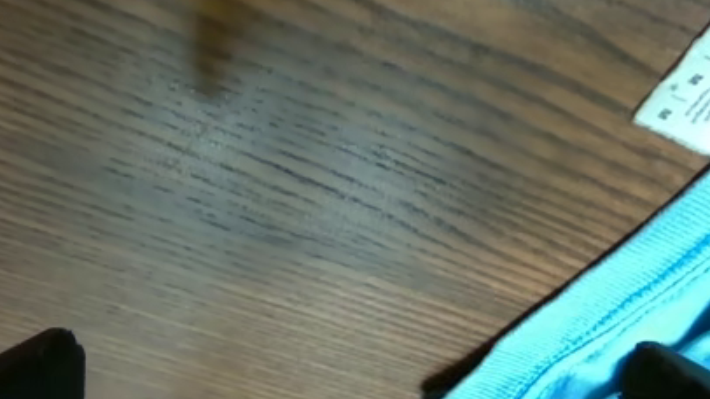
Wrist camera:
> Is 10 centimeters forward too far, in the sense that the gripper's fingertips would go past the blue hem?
yes
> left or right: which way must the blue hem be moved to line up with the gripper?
left
